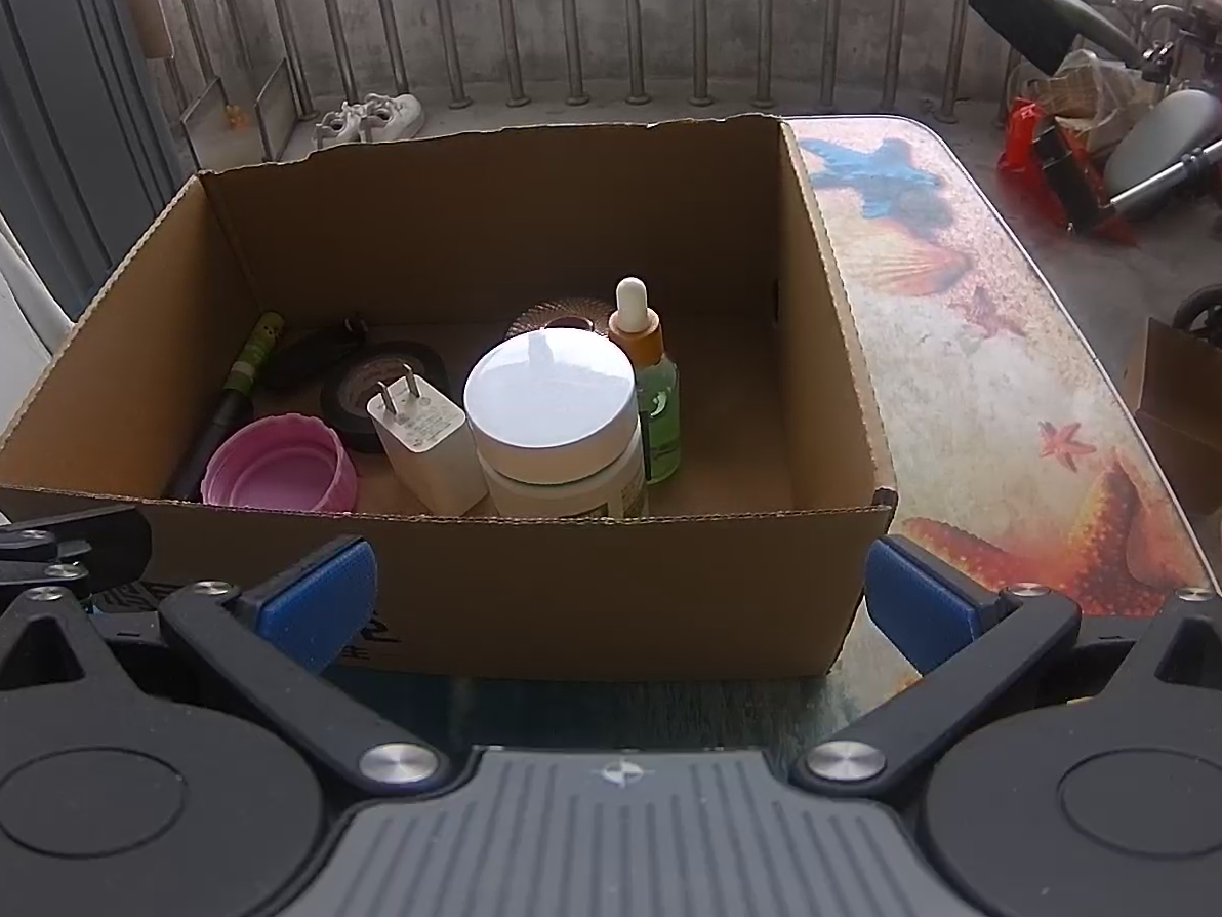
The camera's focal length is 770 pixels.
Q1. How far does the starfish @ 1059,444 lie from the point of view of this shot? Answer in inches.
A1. That's 12.5 inches.

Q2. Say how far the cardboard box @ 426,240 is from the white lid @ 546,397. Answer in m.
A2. Estimated: 0.185 meters.

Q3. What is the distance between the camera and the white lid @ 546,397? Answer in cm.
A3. Estimated at 22.3 centimeters.

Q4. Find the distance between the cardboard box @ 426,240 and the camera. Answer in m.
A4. Around 0.376 meters.

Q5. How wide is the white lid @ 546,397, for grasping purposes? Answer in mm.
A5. Probably around 49 millimeters.

